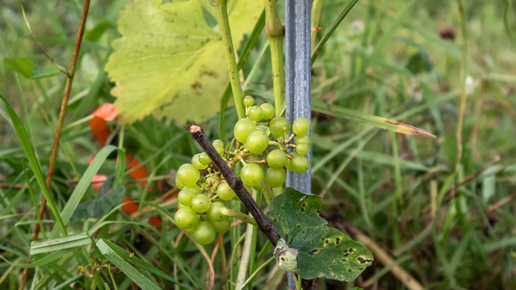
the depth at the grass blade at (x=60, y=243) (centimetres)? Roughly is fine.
39 cm
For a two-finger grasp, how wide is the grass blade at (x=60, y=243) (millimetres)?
8 mm
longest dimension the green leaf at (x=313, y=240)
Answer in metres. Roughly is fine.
0.06 m
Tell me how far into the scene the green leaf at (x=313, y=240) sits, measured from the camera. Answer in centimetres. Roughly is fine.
32 cm
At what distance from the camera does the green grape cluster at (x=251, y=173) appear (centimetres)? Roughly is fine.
30 cm
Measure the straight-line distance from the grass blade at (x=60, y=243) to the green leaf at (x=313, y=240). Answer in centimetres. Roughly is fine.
19 cm
